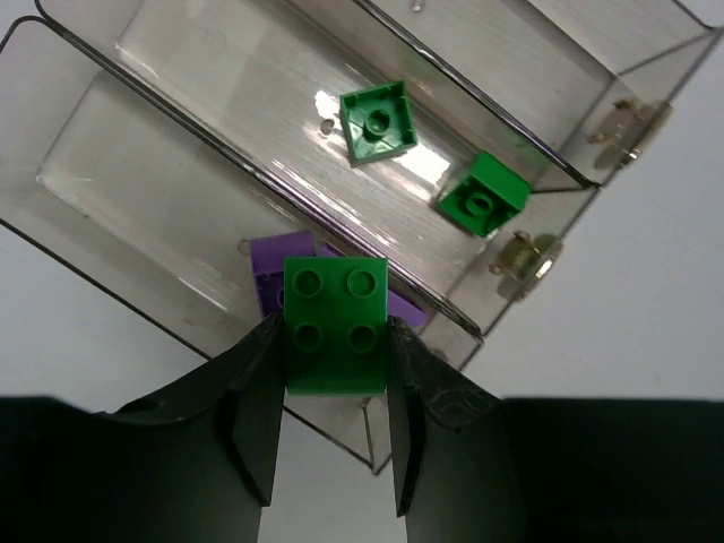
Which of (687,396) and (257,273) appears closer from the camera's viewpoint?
(257,273)

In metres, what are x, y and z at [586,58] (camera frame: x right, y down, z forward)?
(0.127, -0.118, 0.238)

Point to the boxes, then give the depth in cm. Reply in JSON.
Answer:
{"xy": [171, 170], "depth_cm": 23.8}

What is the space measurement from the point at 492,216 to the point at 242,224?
5.25 inches

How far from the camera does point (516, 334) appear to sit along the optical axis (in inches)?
10.29

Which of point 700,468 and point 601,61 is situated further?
point 601,61

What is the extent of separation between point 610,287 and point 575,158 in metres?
0.085

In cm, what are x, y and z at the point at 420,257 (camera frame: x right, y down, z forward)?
(3.8, -1.0, 25.1)

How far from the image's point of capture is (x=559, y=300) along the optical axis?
25.9 cm

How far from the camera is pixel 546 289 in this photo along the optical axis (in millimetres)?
258

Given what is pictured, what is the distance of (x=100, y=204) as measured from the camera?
0.239m

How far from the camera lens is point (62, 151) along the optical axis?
234 millimetres

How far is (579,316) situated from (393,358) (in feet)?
0.622

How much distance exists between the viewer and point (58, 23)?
171mm

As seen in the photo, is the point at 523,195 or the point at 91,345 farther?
the point at 91,345

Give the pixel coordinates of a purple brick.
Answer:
[277,260]

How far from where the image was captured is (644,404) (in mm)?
34

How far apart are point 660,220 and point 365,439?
209 mm

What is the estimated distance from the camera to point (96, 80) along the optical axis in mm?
229
